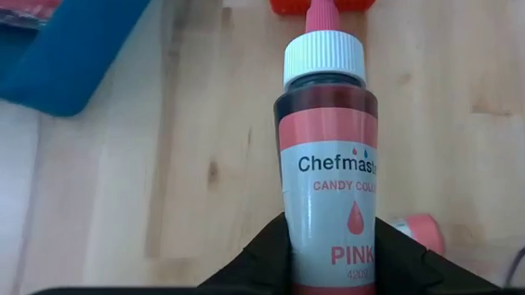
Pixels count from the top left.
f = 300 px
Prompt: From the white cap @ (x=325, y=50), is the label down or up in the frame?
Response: down

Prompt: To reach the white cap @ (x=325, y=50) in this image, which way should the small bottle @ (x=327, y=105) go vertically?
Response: up

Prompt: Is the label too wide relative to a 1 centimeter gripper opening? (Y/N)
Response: Y

